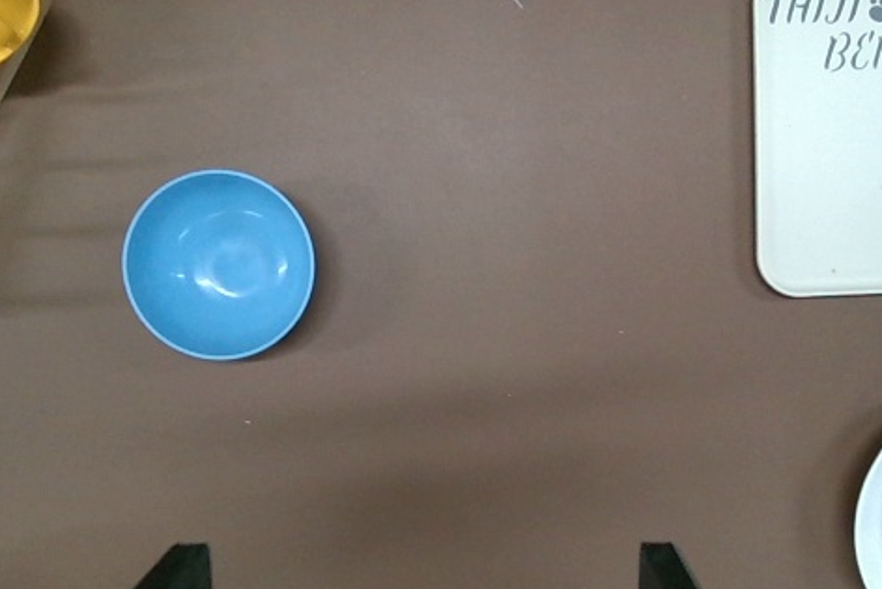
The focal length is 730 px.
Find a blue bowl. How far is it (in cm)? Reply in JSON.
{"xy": [215, 249], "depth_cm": 54.4}
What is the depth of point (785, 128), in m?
0.569
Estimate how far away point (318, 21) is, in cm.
55.2
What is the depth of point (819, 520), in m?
0.587
